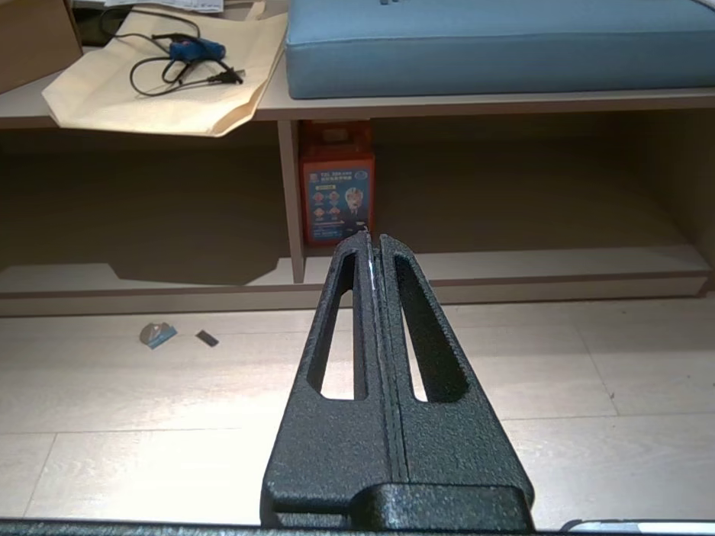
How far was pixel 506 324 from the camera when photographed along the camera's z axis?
3.168 ft

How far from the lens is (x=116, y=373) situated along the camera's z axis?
86.5 cm

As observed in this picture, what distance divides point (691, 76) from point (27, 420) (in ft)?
3.798

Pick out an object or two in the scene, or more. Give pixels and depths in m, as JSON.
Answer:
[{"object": "pale bottom board", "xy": [526, 263], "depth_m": 0.980}, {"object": "upright divider", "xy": [291, 198], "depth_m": 0.798}]

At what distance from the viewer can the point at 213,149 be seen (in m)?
1.233

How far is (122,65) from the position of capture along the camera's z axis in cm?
75.2

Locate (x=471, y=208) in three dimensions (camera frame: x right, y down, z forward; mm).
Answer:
(248, -130, 1095)

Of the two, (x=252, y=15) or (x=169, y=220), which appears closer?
(x=252, y=15)

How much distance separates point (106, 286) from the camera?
3.006 feet

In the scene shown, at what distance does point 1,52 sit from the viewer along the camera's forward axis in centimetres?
69.9

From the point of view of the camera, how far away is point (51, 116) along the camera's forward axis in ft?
2.174

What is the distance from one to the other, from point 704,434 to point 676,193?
504 millimetres

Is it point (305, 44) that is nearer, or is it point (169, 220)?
point (305, 44)

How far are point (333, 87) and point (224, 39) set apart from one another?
29.5 centimetres

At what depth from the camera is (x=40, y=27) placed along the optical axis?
0.729 metres

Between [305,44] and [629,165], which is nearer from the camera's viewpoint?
[305,44]

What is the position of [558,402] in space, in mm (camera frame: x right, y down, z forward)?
(339, 226, 852)

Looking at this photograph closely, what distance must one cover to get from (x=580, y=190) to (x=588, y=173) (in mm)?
73
